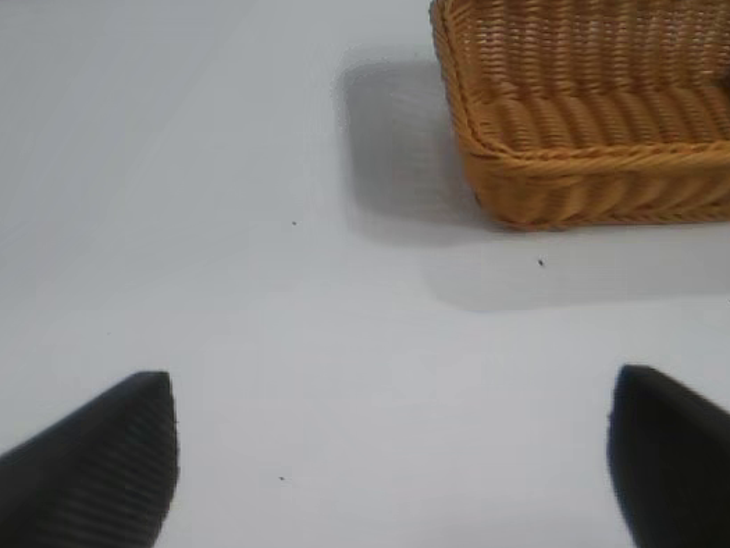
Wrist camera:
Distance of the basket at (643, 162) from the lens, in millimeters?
357
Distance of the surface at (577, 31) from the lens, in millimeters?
479
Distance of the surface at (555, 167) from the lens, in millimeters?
355
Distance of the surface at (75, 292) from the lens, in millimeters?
412
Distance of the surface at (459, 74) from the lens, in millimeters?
409
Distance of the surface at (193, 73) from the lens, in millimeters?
532
